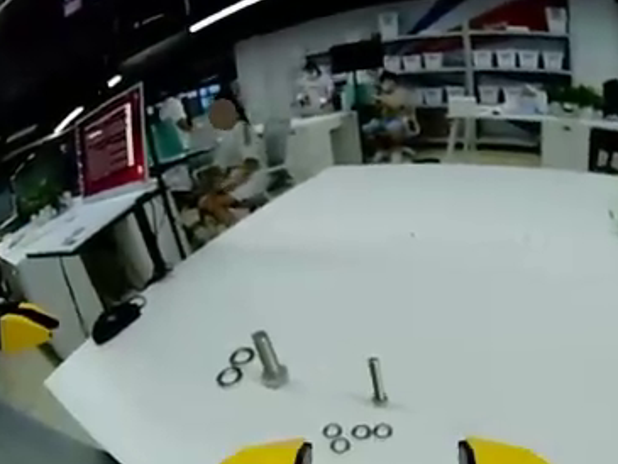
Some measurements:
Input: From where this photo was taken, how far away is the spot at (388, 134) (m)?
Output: It's 4.574 m away.
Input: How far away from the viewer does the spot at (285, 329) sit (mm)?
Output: About 481 mm from the camera.
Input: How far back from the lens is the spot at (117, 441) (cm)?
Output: Depth: 33.8 cm.
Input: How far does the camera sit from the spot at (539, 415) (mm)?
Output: 251 mm from the camera.
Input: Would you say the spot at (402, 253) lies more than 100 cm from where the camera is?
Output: nope
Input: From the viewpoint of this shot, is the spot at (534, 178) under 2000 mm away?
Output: yep
